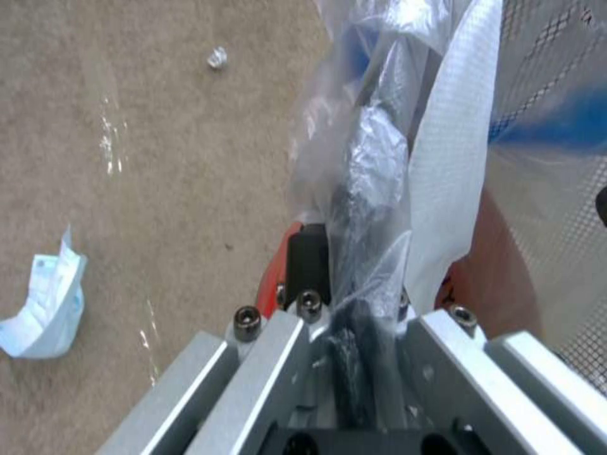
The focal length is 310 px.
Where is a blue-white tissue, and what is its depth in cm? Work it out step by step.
Pixel: (54, 337)
Edges: (28, 285), (82, 313)
Span in the image = √((82 - 28)² + (313 - 285)²) = 61 px
Actual span ≈ 7.0 cm
Distance = focal length × actual span / span in the image = 310 × 7.0 / 61 = 35.6 cm
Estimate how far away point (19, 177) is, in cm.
41.0
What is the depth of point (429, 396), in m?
0.081
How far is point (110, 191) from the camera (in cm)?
43.8
